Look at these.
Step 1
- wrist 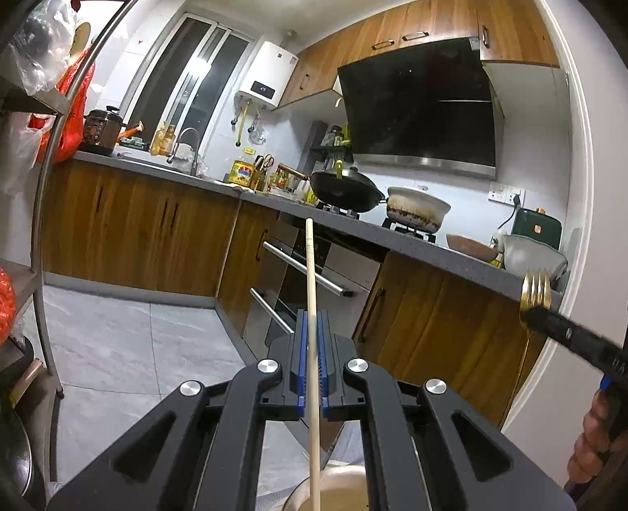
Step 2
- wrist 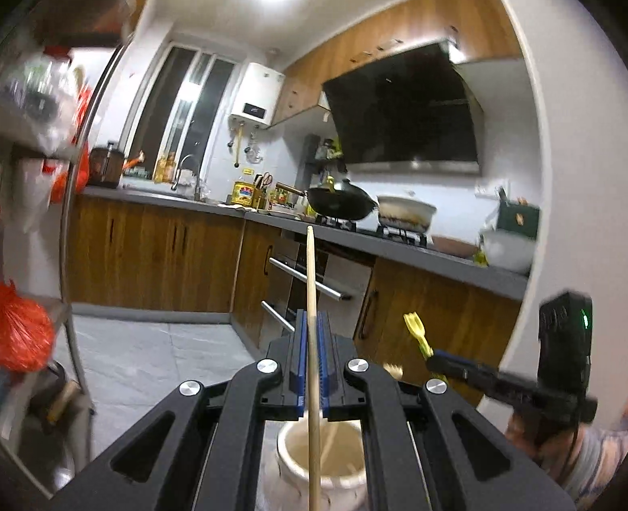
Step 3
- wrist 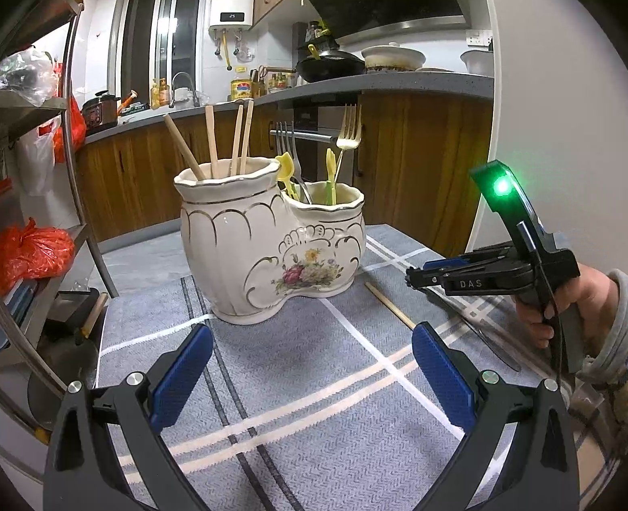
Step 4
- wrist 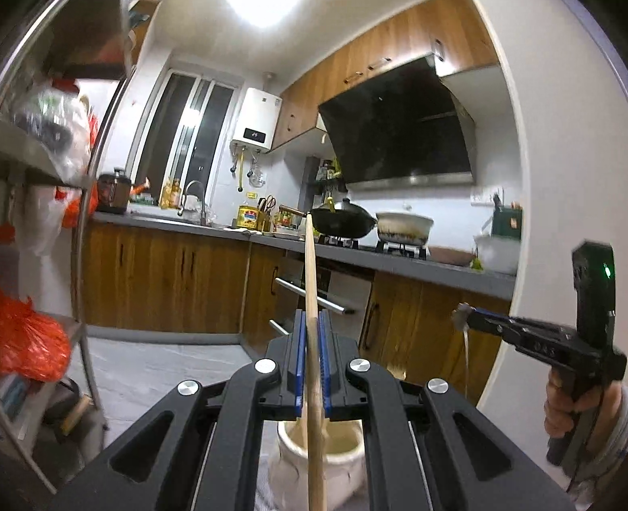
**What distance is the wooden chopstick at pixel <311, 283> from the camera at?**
5.9 inches, roughly.

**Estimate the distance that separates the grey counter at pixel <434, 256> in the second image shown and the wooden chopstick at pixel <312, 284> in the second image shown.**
Roughly 17.7 inches.

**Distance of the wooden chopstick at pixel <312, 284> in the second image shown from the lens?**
The depth is 5.8 inches.

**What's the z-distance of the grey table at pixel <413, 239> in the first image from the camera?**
That's 20.1 inches.

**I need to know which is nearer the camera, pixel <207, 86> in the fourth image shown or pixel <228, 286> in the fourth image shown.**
It looks like pixel <228, 286> in the fourth image shown is nearer.

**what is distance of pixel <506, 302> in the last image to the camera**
I'd say 15.2 inches.

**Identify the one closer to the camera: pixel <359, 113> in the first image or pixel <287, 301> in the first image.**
The nearer one is pixel <287, 301> in the first image.

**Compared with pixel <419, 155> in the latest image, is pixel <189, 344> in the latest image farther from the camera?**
yes

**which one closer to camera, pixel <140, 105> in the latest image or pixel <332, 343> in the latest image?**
I'd say pixel <332, 343> in the latest image.

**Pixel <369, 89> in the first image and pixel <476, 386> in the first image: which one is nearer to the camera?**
Pixel <476, 386> in the first image, by the look of it.

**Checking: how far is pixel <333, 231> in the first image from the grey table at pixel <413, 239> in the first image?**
Roughly 12.5 inches.

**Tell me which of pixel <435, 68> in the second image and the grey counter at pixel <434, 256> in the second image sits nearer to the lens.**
That would be the grey counter at pixel <434, 256> in the second image.

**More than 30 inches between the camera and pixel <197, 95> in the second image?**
yes

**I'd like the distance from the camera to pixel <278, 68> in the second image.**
That's 73.1 inches.

